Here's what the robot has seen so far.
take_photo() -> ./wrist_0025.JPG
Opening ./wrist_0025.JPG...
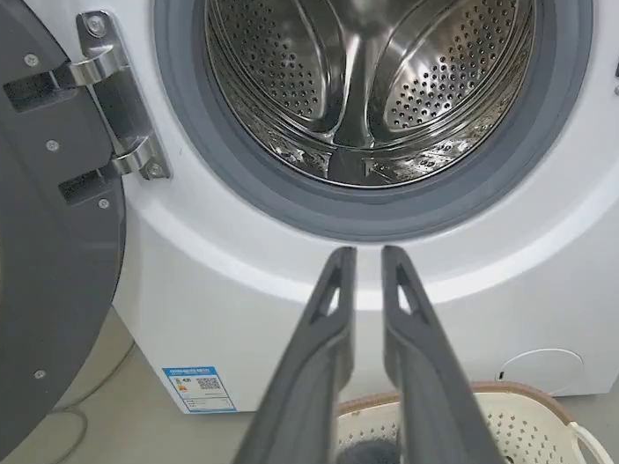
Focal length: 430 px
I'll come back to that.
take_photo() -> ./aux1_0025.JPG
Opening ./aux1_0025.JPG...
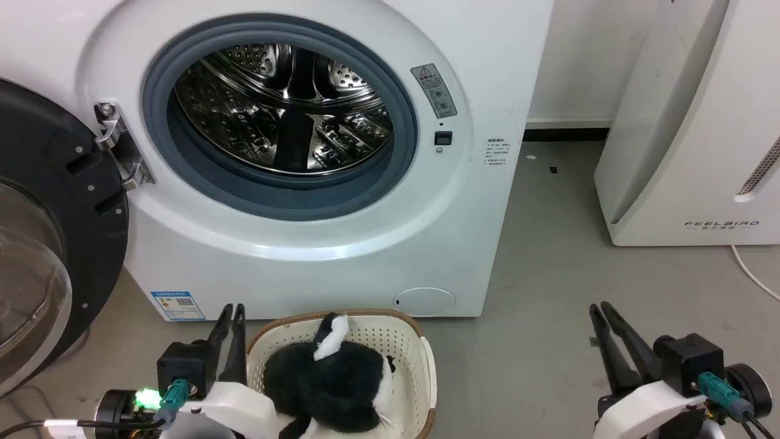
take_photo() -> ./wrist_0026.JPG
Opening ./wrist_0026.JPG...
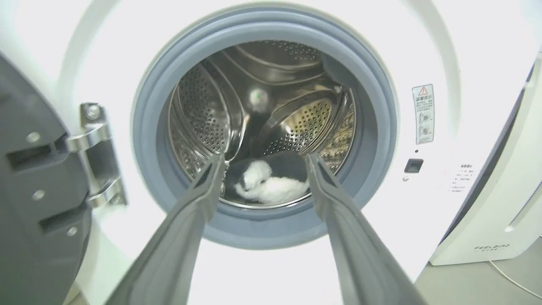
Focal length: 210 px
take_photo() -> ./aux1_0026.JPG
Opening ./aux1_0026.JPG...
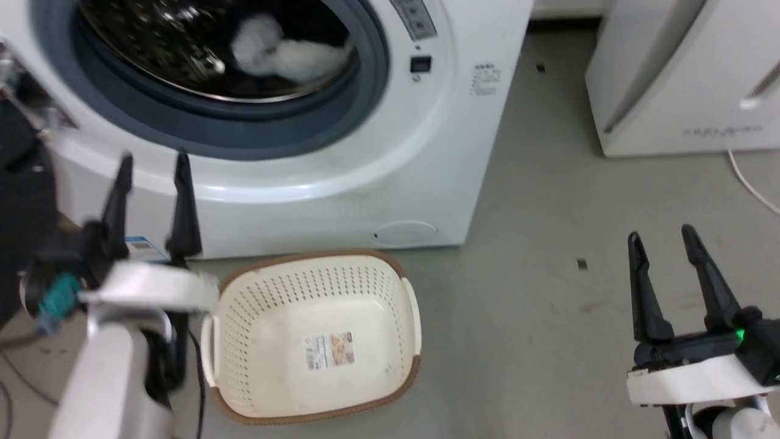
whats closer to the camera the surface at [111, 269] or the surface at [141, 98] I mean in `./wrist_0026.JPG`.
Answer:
the surface at [141, 98]
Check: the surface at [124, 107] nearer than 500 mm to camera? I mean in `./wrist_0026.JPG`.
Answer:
yes
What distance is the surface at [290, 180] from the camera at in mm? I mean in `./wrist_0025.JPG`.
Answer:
roughly 481 mm
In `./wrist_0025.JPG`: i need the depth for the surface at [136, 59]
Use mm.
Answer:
roughly 362 mm
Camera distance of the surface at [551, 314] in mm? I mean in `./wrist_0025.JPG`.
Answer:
roughly 452 mm
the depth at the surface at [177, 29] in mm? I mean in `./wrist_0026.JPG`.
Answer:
roughly 205 mm
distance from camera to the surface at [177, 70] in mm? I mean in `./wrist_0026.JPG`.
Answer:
roughly 219 mm
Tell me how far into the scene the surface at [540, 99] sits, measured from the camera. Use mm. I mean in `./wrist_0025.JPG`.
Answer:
roughly 338 mm
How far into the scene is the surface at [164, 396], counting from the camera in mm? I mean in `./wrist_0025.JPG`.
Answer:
roughly 718 mm
